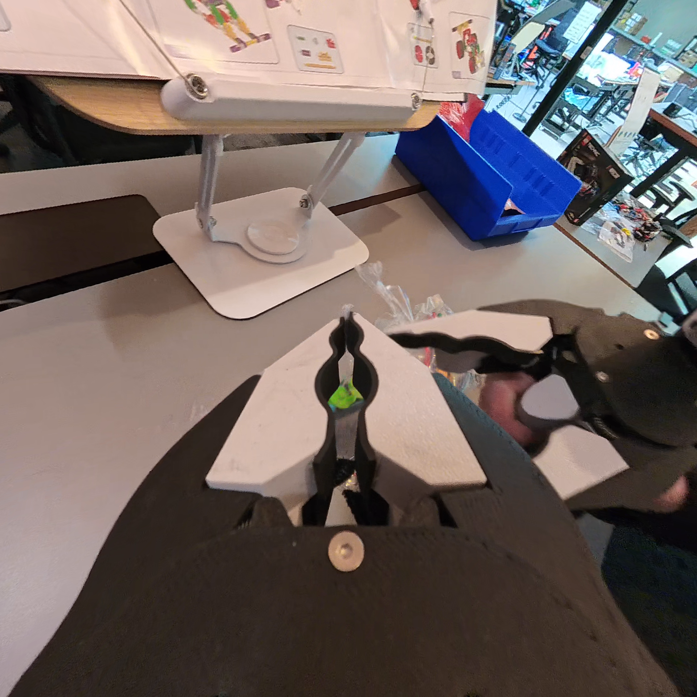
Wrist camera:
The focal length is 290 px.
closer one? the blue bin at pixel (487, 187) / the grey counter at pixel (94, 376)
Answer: The grey counter
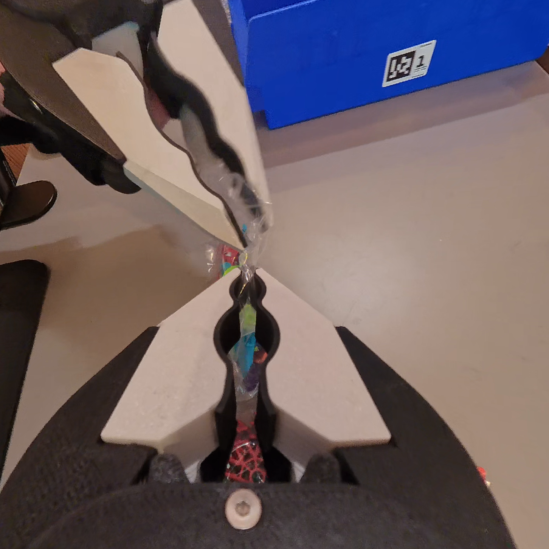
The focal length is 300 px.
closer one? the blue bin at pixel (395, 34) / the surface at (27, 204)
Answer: The blue bin at pixel (395, 34)
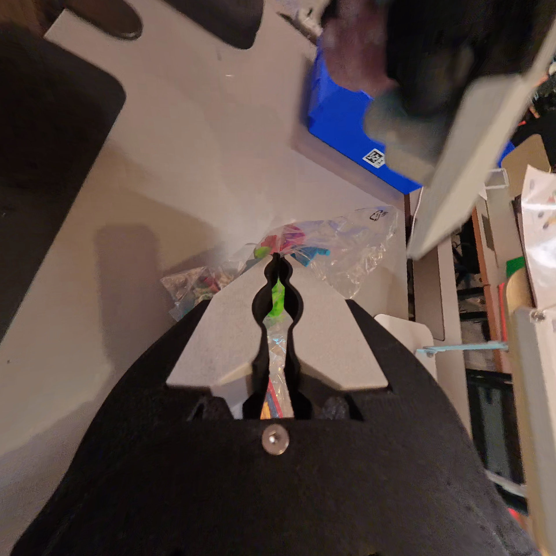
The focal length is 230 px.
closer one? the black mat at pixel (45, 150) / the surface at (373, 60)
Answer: The surface at (373, 60)
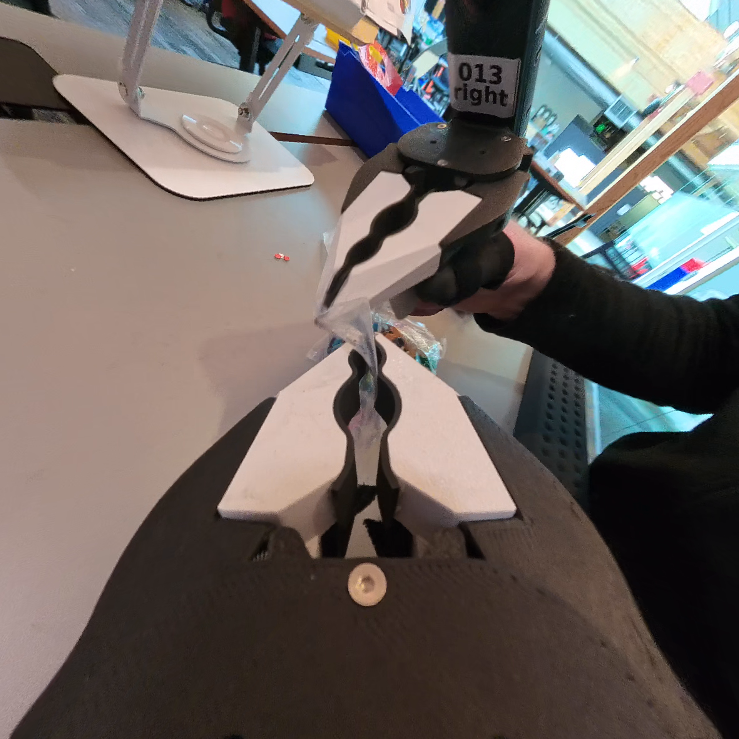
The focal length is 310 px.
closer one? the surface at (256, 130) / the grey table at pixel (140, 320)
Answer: The grey table at pixel (140, 320)
